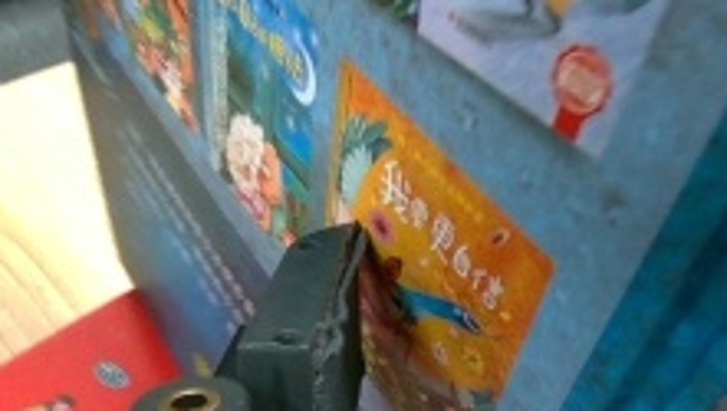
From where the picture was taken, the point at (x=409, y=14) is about 7.5 cm away.
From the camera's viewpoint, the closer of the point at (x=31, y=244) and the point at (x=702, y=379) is the point at (x=702, y=379).
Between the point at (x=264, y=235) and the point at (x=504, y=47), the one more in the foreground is the point at (x=504, y=47).
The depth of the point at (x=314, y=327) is 7.7 cm.
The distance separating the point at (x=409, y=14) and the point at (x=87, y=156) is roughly 35.8 cm.
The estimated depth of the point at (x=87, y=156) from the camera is 40.0 cm.
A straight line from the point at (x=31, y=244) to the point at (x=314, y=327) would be 31.8 cm long.
